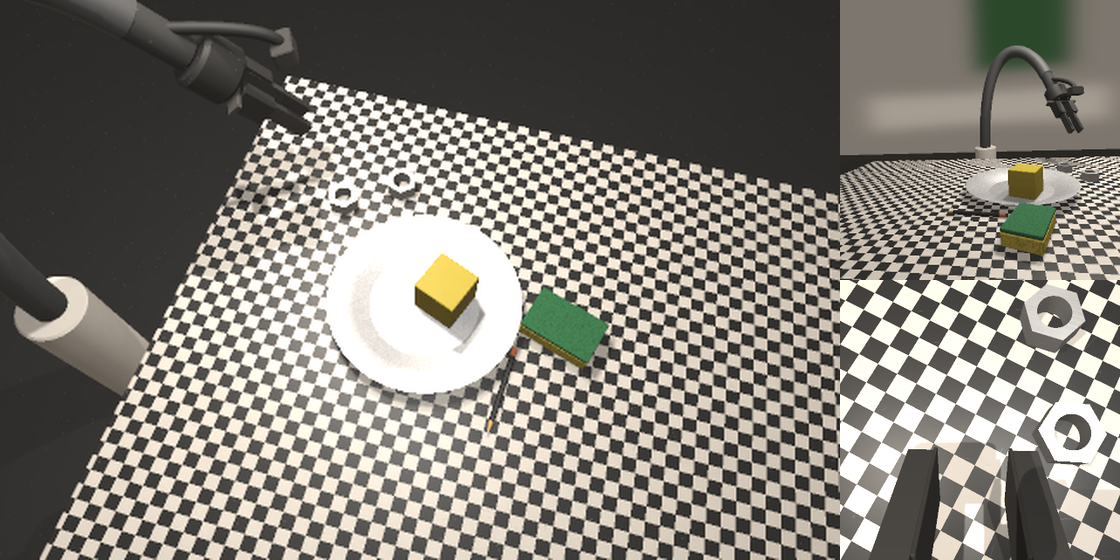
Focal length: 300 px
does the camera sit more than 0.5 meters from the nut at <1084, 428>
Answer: No
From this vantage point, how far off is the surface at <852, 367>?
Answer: Roughly 0.218 meters
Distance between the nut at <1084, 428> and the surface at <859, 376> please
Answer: Roughly 0.164 meters
